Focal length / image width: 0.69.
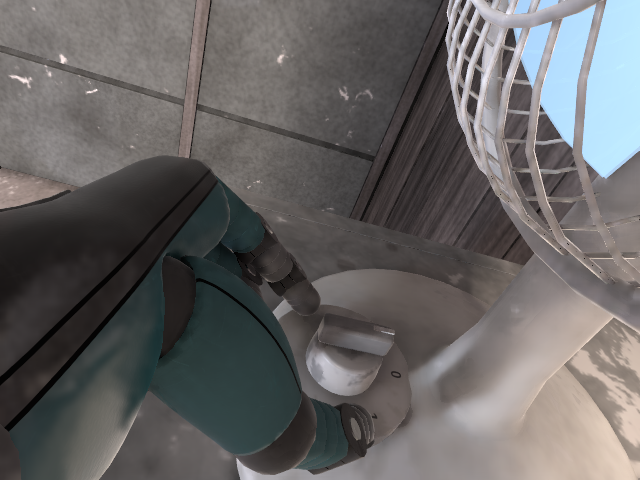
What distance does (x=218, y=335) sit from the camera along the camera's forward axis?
0.09m

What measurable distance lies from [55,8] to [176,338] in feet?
4.80

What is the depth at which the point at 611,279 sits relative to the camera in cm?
9.6

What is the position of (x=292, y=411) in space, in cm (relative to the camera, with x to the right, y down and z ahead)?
(-0.6, 4.0, 10.4)

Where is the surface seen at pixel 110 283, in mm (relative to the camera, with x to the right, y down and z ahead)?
(-33, 7, 69)

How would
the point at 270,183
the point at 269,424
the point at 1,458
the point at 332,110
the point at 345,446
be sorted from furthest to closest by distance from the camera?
the point at 270,183 > the point at 332,110 > the point at 345,446 > the point at 269,424 > the point at 1,458

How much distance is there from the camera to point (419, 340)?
0.22 meters

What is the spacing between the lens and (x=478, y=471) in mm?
179

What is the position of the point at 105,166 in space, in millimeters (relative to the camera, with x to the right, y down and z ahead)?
(-726, -249, 1502)

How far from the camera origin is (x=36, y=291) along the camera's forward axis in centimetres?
6.0

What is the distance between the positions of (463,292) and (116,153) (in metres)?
1.44

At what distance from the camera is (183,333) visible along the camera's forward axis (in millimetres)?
85

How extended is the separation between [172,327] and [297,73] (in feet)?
4.28

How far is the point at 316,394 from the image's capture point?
18.2cm

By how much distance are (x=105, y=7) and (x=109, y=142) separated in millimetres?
411

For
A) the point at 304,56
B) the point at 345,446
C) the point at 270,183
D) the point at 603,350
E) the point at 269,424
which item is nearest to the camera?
the point at 269,424

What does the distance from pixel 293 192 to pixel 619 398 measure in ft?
4.31

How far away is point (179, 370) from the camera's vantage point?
0.281ft

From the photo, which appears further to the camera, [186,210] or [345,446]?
[345,446]

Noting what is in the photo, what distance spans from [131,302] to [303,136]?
139.6 cm

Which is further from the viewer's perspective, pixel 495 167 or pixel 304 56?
pixel 304 56

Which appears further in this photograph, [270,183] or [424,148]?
[270,183]

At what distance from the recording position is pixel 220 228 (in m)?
0.12
